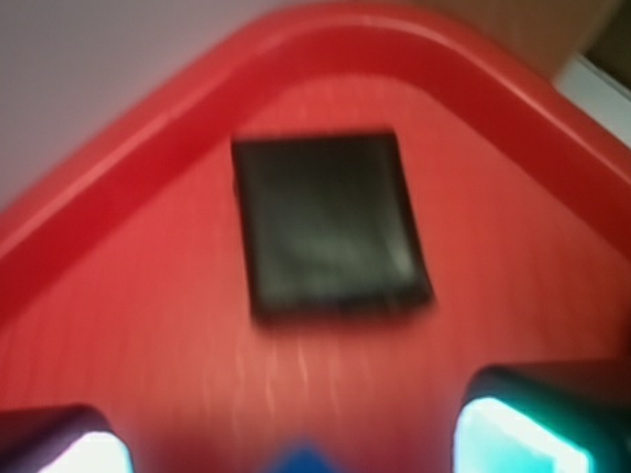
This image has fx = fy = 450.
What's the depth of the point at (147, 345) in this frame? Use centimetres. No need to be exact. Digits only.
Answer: 11
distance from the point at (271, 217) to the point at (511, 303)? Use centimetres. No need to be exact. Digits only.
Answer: 7
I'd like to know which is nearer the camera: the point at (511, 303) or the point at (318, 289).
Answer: point at (318, 289)
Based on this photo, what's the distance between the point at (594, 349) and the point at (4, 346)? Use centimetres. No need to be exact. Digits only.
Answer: 16
